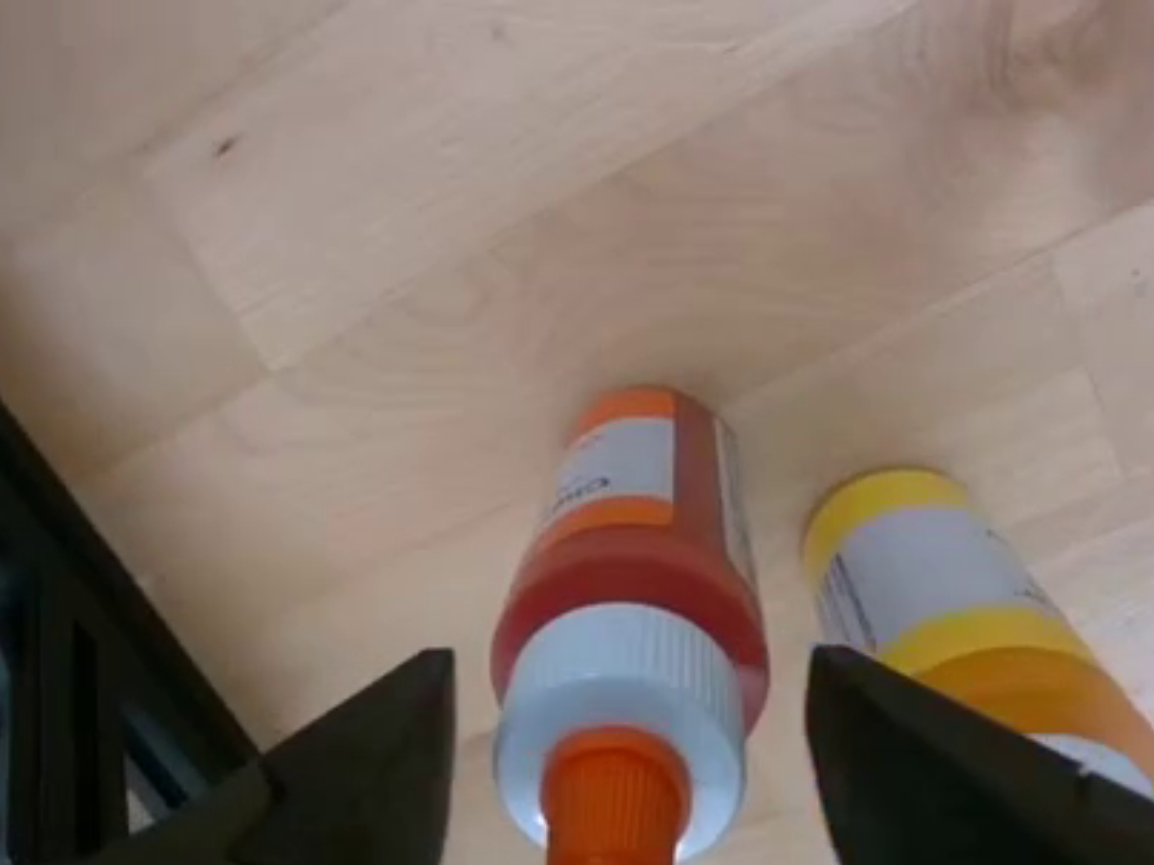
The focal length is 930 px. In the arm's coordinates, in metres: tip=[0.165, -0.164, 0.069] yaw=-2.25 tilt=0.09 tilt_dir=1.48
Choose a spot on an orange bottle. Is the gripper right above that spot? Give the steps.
Orange bottle: at (625, 645)
Going straight down, the gripper lands at: (603, 687)
Error right in the picture ~ 0.003 m
Error up in the picture ~ 0.011 m
Picture right, in the arm's axes = (cos(yaw), sin(yaw)) = (cos(-2.25), sin(-2.25)) = (-0.628, -0.778)
Picture up, in the arm's axes = (-sin(yaw), cos(yaw)) = (0.778, -0.628)
Move = error right * picture right + error up * picture up = 0.003 * (-0.628, -0.778) + 0.011 * (0.778, -0.628) = (0.007, -0.009) m
Goal = tip + move = (0.165, -0.164) + (0.007, -0.009) = (0.172, -0.173) m
Length of the move = sqrt(0.007**2 + (-0.009)**2) = 0.011 m
Lined up (within 0.02 m)? 0.011 < 0.02, so yes
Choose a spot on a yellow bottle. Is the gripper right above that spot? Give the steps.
Yellow bottle: at (966, 637)
Going straight down, the gripper lands at: (603, 687)
Error right in the picture ~ 0.049 m
Error up in the picture ~ -0.002 m
Picture right, in the arm's axes = (cos(yaw), sin(yaw)) = (cos(-2.25), sin(-2.25)) = (-0.628, -0.778)
Picture up, in the arm's axes = (-sin(yaw), cos(yaw)) = (0.778, -0.628)
Move = error right * picture right + error up * picture up = 0.049 * (-0.628, -0.778) + (-0.002) * (0.778, -0.628) = (-0.032, -0.037) m
Goal = tip + move = (0.165, -0.164) + (-0.032, -0.037) = (0.133, -0.201) m
Length of the move = sqrt((-0.032)**2 + (-0.037)**2) = 0.049 m
Lined up (within 0.02 m)? 0.049 >= 0.02, so no
